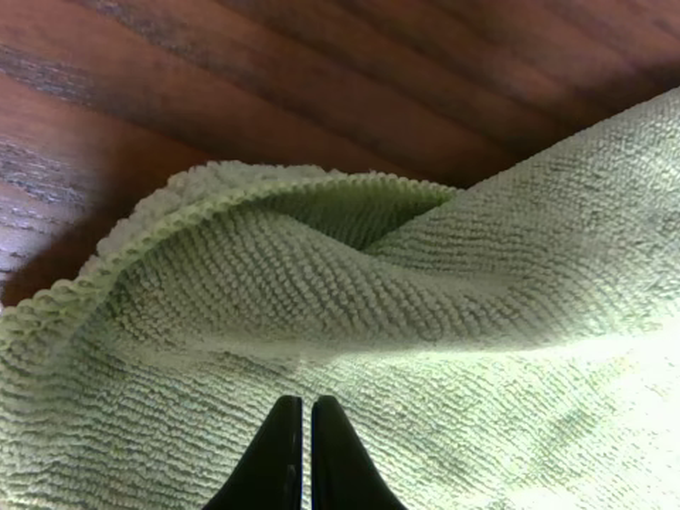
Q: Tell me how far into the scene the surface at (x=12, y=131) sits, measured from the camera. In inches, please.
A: I'd estimate 3 in.
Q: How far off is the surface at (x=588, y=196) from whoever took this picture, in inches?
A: That's 4 in.
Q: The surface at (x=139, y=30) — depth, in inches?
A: Depth: 3 in.
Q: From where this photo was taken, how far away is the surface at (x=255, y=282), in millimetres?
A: About 86 mm from the camera.
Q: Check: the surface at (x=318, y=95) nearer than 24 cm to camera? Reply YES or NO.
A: YES
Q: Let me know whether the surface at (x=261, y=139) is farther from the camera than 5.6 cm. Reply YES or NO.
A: YES
